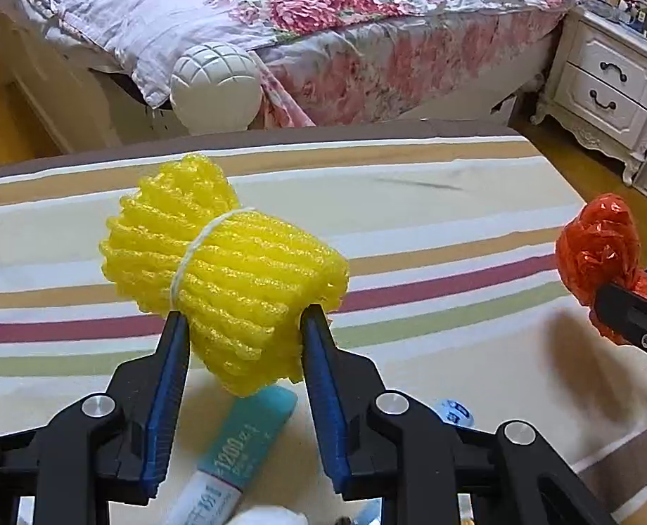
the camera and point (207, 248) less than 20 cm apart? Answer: yes
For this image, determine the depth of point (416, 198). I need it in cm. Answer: 27
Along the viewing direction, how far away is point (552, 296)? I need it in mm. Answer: 228
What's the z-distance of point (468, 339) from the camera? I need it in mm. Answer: 206
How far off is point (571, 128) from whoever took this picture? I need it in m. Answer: 1.54
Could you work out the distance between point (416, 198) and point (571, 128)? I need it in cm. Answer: 170
